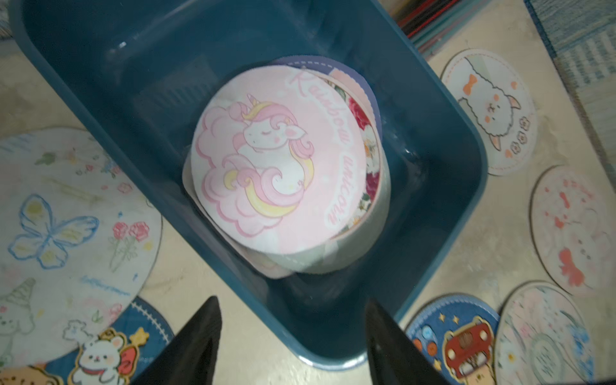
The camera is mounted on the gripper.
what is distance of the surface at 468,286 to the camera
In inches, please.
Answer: ~10.4 in.
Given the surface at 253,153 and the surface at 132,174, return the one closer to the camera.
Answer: The surface at 132,174.
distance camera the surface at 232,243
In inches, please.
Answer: ~7.2 in.
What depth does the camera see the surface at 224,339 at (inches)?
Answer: ~7.8 in.
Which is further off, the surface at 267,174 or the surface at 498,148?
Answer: The surface at 498,148.
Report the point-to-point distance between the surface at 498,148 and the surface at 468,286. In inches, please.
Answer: ~7.2 in.
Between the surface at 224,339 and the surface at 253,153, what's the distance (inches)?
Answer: ~6.5 in.
